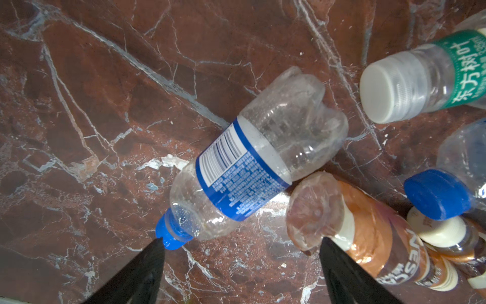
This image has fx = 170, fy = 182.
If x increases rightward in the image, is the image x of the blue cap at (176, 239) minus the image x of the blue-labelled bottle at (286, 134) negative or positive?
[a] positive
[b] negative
b
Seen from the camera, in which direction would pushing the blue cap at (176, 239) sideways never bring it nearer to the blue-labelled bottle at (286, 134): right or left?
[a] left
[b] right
a
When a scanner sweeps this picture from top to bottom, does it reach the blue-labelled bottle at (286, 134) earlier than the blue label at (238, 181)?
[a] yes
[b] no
a
